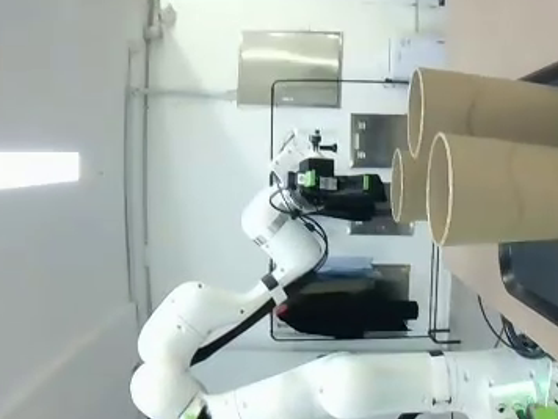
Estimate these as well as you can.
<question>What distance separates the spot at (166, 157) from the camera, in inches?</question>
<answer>It's roughly 173.2 in from the lens.</answer>
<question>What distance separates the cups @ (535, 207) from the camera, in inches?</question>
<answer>It's roughly 14.8 in from the lens.</answer>
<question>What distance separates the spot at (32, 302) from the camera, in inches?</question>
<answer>It's roughly 106.8 in from the lens.</answer>
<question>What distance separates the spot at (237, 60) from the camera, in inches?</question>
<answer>It's roughly 171.0 in from the lens.</answer>
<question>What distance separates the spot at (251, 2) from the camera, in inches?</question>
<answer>It's roughly 171.1 in from the lens.</answer>
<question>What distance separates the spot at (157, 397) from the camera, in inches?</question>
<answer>It's roughly 40.7 in from the lens.</answer>
